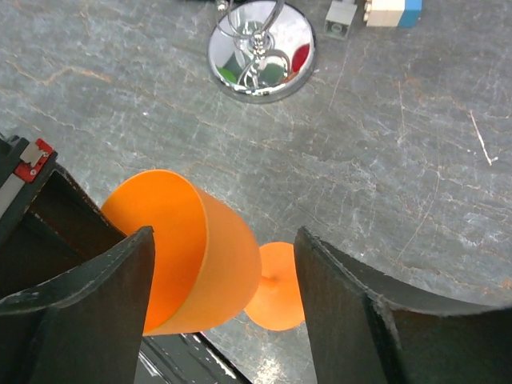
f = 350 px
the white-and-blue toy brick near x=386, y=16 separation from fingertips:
42.1 centimeters
